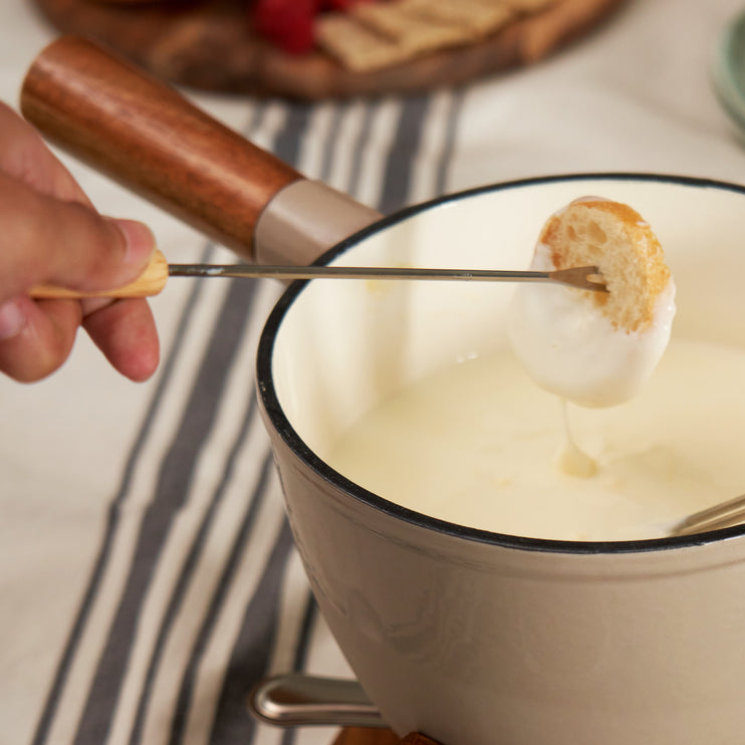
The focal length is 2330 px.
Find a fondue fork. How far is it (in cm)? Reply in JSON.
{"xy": [249, 269], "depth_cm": 64.2}
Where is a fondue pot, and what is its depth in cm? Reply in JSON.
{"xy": [563, 609], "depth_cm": 61.0}
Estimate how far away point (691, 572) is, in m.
0.601
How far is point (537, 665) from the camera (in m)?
0.627
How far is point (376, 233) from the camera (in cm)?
70.6
